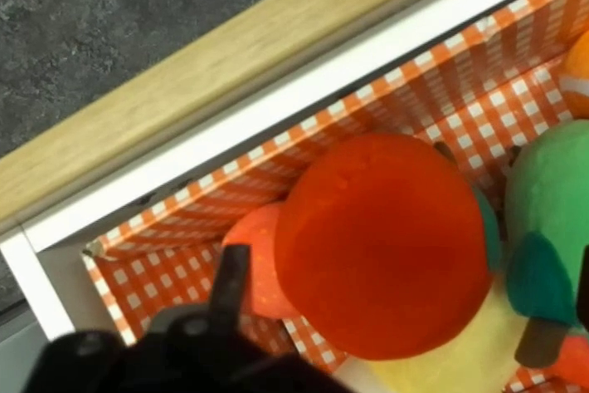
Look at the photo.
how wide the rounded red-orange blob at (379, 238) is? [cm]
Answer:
7.2 centimetres, roughly.
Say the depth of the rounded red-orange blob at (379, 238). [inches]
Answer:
The rounded red-orange blob at (379, 238) sits about 7.9 inches away.
